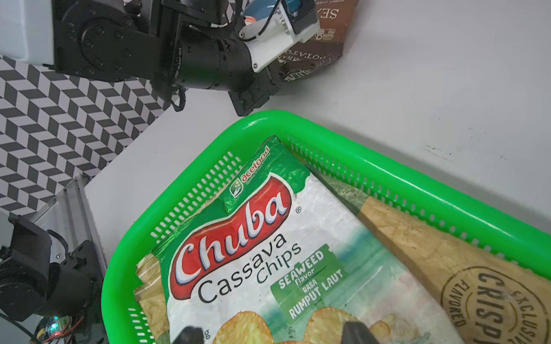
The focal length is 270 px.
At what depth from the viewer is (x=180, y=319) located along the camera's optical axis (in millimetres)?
227

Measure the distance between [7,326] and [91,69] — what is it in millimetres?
455

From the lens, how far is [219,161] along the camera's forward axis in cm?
33.5

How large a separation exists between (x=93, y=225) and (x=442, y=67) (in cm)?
60.5

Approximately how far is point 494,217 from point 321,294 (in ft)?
0.395

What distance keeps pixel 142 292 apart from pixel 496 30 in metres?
0.541

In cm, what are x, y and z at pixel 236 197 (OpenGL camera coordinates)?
(-4.1, -2.6, -28.6)

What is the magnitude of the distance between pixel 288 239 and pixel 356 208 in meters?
0.061

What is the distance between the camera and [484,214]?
0.187 meters

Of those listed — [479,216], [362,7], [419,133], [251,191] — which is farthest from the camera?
[362,7]

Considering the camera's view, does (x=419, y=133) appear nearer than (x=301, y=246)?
No

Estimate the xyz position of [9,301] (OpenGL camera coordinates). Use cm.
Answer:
(-30.8, -14.0, -28.3)

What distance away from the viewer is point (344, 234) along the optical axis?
0.686 feet

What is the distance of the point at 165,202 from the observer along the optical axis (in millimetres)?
313

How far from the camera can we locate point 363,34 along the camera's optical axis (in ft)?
1.606

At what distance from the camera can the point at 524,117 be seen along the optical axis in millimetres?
313

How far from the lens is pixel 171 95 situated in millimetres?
298

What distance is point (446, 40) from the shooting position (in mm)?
415

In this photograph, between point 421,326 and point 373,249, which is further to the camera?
point 373,249

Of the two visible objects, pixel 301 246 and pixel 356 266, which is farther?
pixel 301 246

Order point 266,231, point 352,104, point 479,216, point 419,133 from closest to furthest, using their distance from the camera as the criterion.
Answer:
point 479,216
point 266,231
point 419,133
point 352,104

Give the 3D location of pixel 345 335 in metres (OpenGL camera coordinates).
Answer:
(0.022, -0.049, -0.088)

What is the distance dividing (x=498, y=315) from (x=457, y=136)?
0.216m
